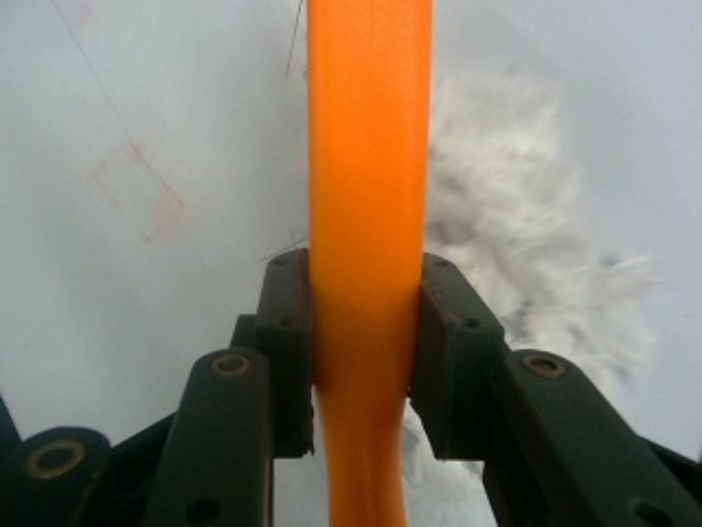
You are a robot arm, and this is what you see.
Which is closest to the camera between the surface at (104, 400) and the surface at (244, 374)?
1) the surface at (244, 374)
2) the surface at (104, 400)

1) the surface at (244, 374)

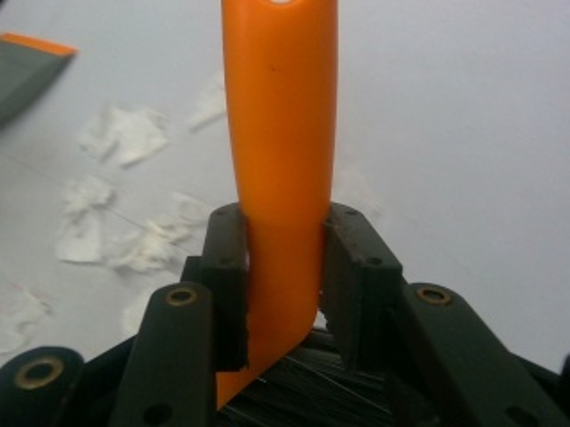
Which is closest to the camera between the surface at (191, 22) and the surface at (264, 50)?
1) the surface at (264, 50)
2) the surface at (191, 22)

1) the surface at (264, 50)

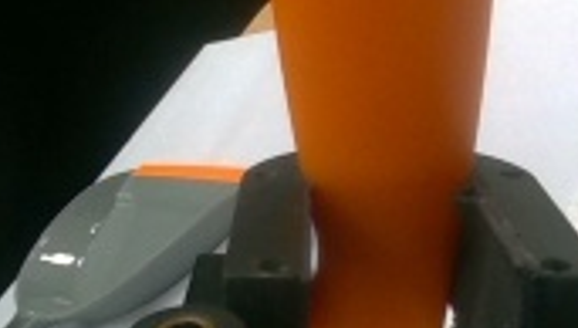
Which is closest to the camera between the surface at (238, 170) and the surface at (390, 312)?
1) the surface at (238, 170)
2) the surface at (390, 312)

2) the surface at (390, 312)

